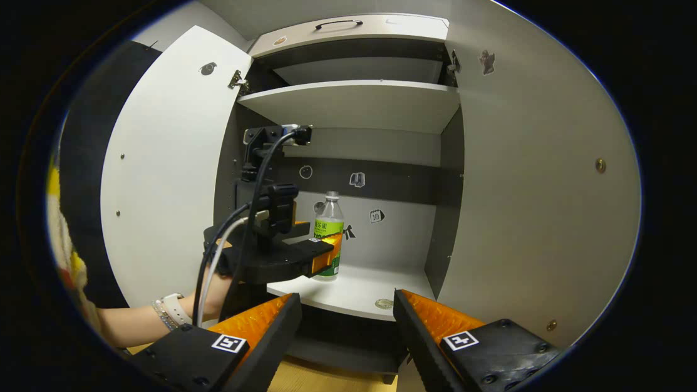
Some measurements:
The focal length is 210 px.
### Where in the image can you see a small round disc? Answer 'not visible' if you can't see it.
[384, 304]

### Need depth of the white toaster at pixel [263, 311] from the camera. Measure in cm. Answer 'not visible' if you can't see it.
not visible

